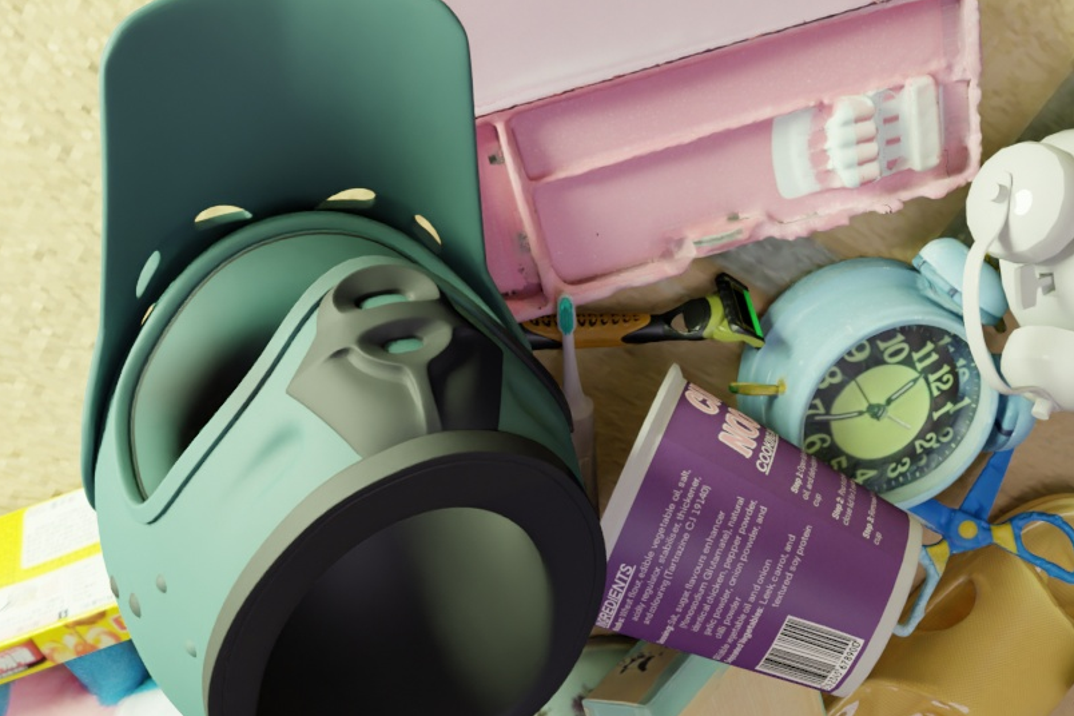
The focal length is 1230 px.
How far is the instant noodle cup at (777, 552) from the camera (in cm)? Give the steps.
Edges: (615, 485), (901, 613)
Actual size ≈ 13.5 cm
Size in the image = √((901 - 615)² + (613 - 485)²) = 313 px
Depth = focal length × actual size / size in the image = 1230 × 13.5 / 313 = 53.1 cm
